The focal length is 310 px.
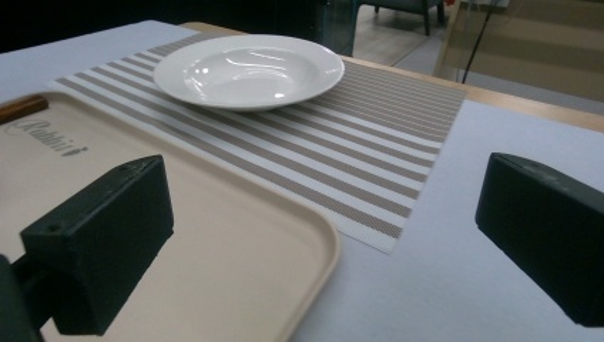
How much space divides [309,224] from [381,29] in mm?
3428

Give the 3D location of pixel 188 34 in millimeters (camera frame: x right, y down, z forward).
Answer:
(-199, -240, 545)

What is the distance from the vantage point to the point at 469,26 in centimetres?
127.2

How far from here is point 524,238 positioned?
67 millimetres

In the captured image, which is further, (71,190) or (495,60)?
(495,60)

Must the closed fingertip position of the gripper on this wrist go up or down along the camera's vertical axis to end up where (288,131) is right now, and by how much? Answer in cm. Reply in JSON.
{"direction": "up", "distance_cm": 4.6}

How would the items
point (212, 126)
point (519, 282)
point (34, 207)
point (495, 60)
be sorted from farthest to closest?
point (495, 60)
point (212, 126)
point (34, 207)
point (519, 282)

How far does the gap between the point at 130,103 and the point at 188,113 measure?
0.075 m

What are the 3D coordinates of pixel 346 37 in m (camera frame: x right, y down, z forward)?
(0.297, -0.868, 2.018)

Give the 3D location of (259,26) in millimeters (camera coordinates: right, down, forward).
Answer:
(-187, -649, 1389)

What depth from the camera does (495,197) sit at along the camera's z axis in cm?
7.5

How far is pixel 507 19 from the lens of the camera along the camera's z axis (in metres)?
1.214

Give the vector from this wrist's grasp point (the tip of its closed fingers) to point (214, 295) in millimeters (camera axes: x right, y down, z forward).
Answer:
(-58, 64, 62)

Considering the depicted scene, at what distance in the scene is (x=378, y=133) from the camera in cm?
31.5

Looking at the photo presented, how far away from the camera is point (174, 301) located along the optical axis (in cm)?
17.2

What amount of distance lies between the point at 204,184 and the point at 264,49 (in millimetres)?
250

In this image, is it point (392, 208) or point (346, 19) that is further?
point (346, 19)

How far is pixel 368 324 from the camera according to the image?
0.168 metres

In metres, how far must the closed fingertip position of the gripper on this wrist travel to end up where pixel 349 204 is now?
0.129

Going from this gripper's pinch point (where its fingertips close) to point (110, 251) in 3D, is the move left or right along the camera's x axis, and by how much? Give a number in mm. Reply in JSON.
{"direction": "left", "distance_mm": 48}

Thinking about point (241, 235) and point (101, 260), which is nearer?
point (101, 260)

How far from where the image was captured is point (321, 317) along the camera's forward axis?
170mm

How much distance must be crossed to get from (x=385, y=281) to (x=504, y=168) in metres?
0.135

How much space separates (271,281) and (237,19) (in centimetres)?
130.8

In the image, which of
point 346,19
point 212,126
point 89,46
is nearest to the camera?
point 212,126

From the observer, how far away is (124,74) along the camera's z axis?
1.351ft

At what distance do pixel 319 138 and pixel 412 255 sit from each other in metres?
0.145
